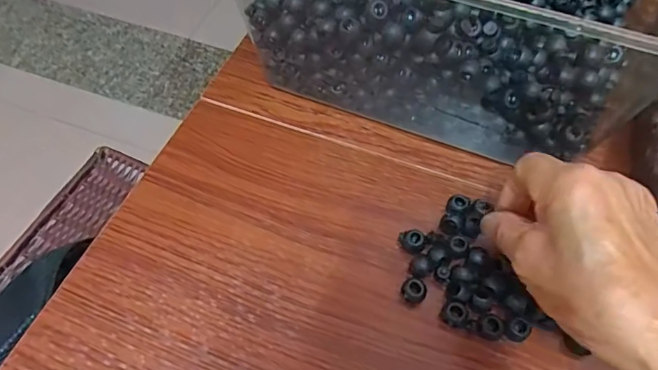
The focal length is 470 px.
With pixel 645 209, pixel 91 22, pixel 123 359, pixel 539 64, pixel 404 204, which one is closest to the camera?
pixel 645 209

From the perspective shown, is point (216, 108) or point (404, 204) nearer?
point (404, 204)

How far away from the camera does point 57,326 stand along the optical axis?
293mm

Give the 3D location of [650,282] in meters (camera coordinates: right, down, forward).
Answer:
(0.135, 0.041, 0.196)

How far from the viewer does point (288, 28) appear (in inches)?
13.31

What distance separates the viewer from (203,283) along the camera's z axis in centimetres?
31.0

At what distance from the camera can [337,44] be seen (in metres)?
0.327

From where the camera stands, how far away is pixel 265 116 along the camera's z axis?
1.285ft

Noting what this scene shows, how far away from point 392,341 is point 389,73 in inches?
7.14

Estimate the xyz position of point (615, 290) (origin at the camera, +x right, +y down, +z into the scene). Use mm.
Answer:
(120, 44, 196)

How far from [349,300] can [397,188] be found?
9.6cm

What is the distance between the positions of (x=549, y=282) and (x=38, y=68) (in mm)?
1363

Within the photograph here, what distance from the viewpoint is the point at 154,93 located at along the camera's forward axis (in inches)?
45.14

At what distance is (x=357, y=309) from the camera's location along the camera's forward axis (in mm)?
303

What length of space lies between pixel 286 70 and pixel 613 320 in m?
0.280

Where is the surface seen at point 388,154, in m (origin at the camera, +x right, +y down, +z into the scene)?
(0.047, -0.024, 0.371)

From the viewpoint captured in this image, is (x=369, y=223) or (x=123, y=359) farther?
(x=369, y=223)

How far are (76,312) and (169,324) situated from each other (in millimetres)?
60

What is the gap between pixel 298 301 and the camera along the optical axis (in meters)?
0.305

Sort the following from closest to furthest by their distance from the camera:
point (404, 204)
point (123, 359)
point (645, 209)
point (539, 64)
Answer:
1. point (645, 209)
2. point (123, 359)
3. point (539, 64)
4. point (404, 204)

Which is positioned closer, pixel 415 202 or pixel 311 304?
pixel 311 304

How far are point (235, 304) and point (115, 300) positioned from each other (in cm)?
7.7

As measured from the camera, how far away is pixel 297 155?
0.367 meters
